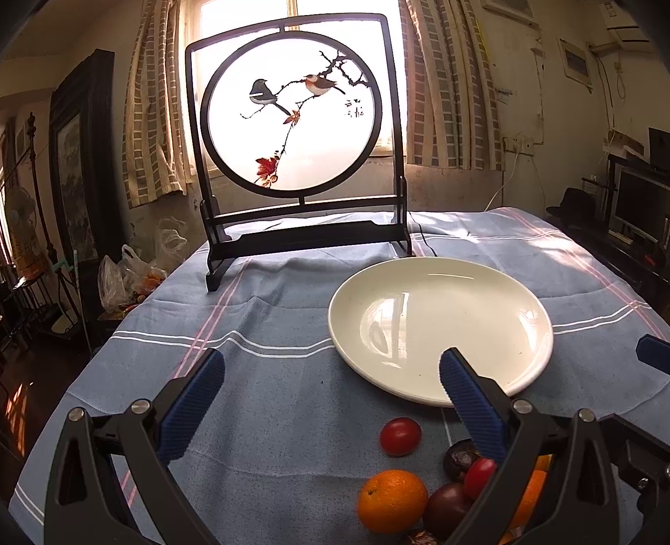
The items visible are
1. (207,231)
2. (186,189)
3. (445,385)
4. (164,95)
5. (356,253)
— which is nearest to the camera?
(445,385)

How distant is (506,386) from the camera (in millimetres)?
178

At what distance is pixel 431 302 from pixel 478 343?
89 mm

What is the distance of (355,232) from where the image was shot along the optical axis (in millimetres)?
464

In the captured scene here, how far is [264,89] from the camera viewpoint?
0.34m

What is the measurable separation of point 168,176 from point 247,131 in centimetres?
77.1

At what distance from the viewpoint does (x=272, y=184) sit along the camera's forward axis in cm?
41.9

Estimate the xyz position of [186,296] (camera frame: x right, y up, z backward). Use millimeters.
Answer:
(-247, -40, -391)

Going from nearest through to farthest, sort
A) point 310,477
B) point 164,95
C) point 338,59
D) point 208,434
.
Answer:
point 310,477
point 208,434
point 338,59
point 164,95

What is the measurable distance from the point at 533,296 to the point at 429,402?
0.21 metres

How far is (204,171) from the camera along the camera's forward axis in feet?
1.31

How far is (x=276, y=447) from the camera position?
0.17m

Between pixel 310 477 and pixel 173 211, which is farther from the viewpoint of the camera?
pixel 173 211

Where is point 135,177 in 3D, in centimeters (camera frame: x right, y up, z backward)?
(-84.0, 40.7, -83.2)

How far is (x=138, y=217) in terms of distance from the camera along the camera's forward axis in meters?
1.12

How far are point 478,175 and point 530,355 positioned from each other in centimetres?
107.1

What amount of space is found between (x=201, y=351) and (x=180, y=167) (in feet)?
3.58

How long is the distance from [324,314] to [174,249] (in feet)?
3.09

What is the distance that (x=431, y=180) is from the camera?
1.07 meters

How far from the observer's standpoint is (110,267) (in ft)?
2.80

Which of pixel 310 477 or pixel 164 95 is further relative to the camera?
pixel 164 95

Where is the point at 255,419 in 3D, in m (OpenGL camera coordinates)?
(-0.069, -0.127, -0.197)
